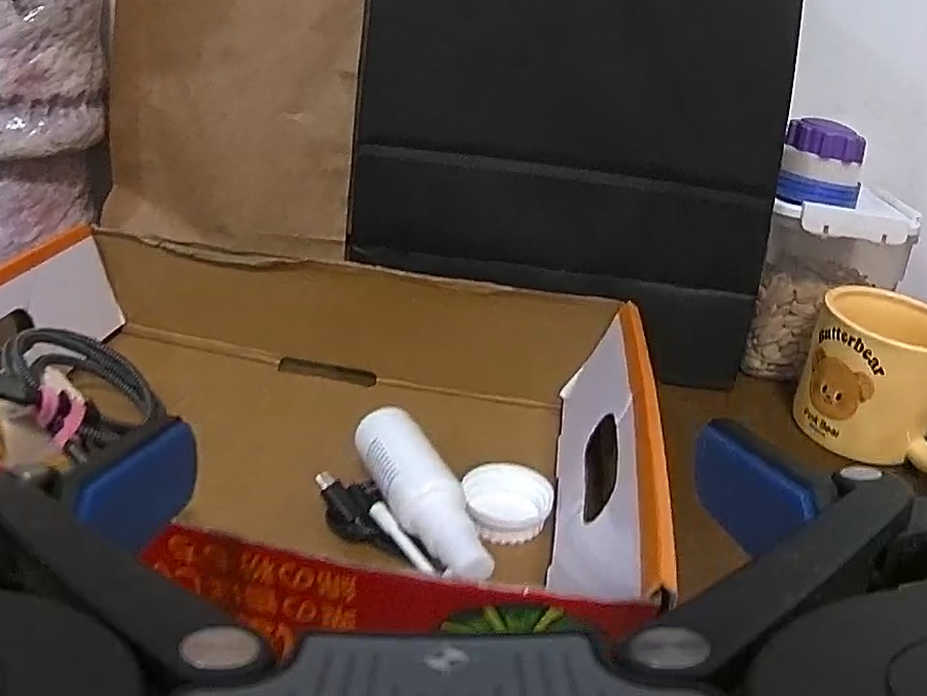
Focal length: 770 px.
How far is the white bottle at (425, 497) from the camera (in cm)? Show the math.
True size ~ 2.8 cm
Opposite edges: (396, 517), (456, 477)
Size in pixels = sqrt((456 - 396)**2 + (517 - 477)**2) = 72 px
Distance from the camera = focal length * true size / size in pixels = 770 * 2.8 / 72 = 29.9 cm
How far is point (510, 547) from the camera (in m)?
0.31
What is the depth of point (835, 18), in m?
0.51
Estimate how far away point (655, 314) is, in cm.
46.8
